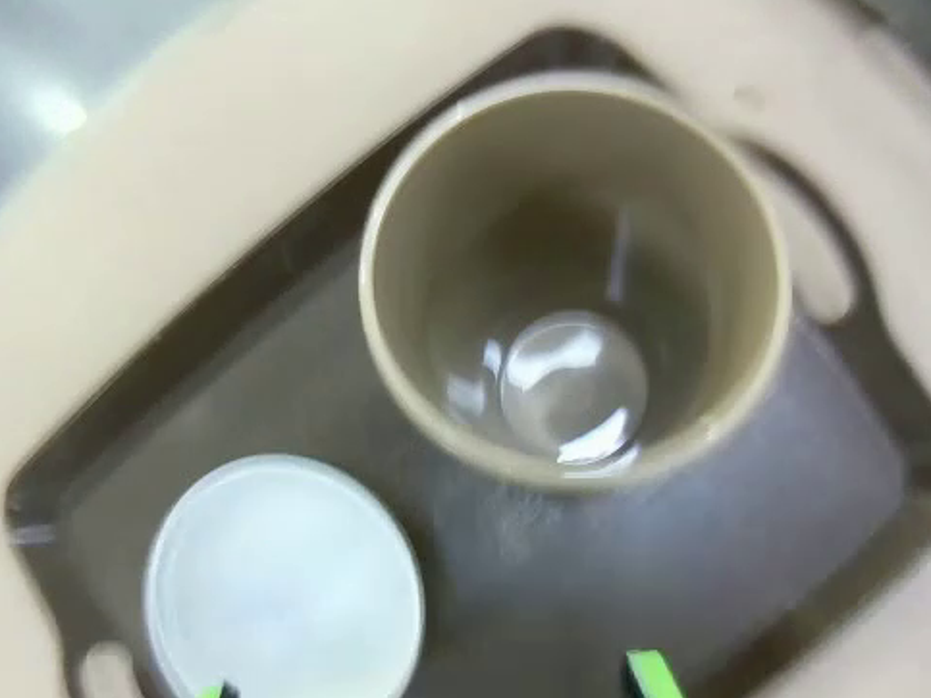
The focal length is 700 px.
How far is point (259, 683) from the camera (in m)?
0.279
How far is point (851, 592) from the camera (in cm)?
26.1
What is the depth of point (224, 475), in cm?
28.2
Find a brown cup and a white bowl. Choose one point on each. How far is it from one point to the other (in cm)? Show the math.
Brown cup: at (573, 280), depth ≈ 25.6 cm
White bowl: at (284, 604), depth ≈ 28.1 cm
Offset in the image plane ≈ 17.2 cm
Depth offset = 28.1 - 25.6 = 2.5 cm
Total distance = √(offset in the image plane² + depth offset²) = √(17.2² + 2.5²) = 17.4 cm
